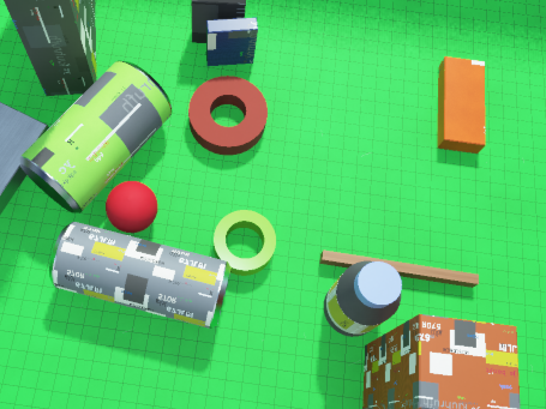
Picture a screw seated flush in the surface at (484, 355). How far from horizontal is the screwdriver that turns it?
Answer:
90°.
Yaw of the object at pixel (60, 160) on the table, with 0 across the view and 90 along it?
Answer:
53°.
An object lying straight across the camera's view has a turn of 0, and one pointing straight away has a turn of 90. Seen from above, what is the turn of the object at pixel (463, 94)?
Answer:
84°.
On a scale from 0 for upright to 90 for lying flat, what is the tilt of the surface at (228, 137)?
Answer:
90°.
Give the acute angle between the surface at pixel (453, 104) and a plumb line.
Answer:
90°.
